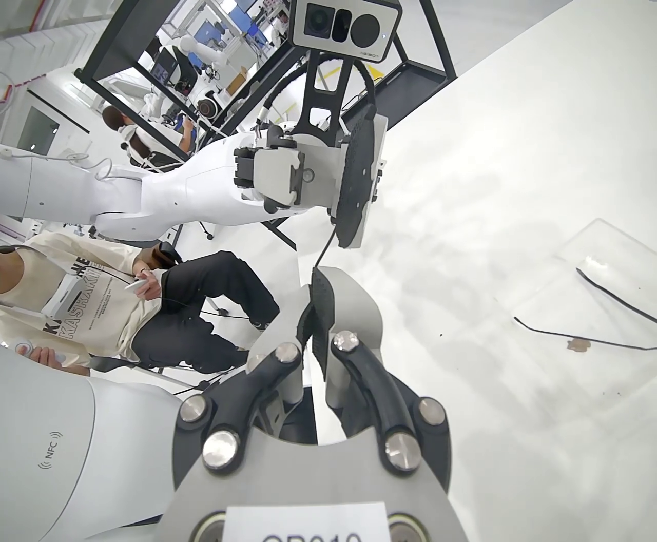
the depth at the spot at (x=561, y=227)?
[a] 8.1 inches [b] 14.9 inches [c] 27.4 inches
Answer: [a]
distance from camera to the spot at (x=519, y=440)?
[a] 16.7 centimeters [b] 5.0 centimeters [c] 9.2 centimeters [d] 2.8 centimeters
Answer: [a]
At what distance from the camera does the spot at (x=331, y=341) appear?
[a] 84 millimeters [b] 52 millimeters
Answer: [a]
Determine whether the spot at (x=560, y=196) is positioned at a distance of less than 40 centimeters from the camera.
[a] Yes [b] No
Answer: [a]
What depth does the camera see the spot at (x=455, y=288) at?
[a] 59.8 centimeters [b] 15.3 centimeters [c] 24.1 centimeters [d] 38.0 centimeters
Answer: [c]
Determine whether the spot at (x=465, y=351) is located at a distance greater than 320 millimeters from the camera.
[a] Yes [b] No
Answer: [b]
